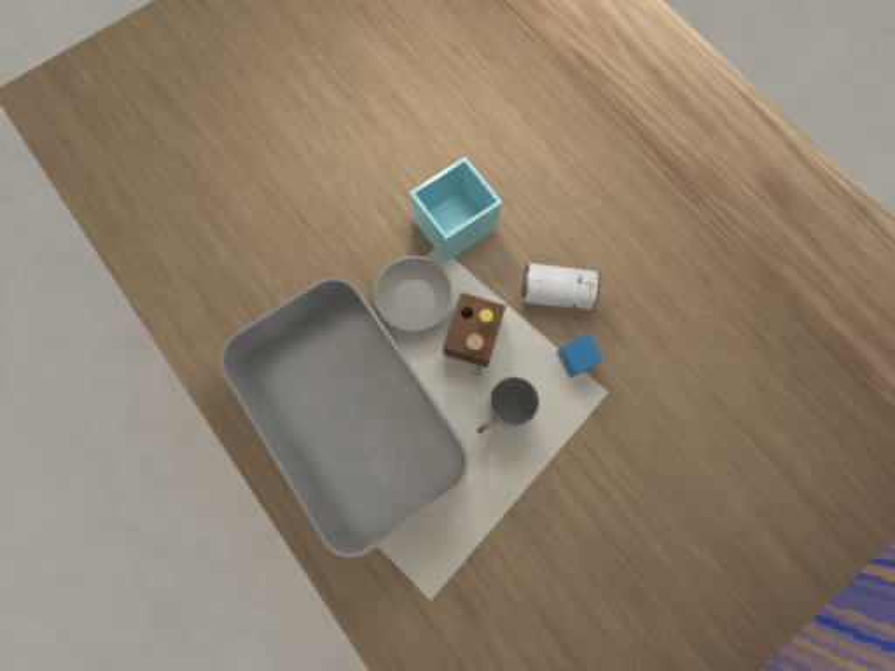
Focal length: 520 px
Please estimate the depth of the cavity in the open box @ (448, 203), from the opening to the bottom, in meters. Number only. 0.093
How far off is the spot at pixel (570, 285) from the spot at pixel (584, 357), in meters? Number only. 0.119
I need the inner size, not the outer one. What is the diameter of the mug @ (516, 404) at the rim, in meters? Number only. 0.072
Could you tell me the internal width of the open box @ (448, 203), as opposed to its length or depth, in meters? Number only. 0.091
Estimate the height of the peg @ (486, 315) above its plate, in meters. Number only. 0.018
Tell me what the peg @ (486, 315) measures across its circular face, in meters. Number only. 0.021
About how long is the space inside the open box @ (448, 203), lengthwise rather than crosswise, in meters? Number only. 0.102
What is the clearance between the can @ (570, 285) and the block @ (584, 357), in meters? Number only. 0.047
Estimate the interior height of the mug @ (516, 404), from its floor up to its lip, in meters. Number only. 0.069
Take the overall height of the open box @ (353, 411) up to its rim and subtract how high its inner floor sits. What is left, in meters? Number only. 0.101
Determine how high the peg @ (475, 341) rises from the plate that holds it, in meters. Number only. 0.011
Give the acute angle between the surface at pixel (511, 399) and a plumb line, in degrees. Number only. 89
